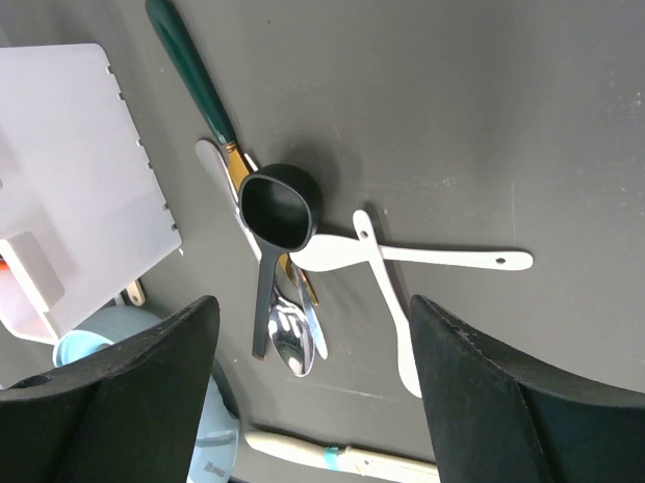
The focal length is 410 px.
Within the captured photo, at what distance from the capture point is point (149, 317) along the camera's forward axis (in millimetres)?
353

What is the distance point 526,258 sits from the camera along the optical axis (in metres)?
0.19

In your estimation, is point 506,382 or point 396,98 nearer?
point 506,382

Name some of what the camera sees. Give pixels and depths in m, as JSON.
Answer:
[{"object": "black scoop", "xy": [274, 208], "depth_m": 0.230}]

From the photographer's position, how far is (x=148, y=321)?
349 millimetres

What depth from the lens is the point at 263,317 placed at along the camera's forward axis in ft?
0.92

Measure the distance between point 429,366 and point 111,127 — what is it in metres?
0.23

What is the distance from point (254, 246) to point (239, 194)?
60mm

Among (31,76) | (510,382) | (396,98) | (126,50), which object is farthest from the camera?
(126,50)

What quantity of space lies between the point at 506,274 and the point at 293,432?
250mm

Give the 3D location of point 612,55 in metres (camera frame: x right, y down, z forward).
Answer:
(0.105, -0.068, 0.147)

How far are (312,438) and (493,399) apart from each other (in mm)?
314

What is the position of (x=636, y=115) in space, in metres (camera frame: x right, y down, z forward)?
(0.118, -0.047, 0.153)

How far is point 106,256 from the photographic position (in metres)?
0.24

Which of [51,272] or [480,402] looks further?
[51,272]

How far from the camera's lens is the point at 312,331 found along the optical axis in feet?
0.90

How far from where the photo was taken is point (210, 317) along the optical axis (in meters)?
0.14

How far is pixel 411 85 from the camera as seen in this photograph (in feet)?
0.60
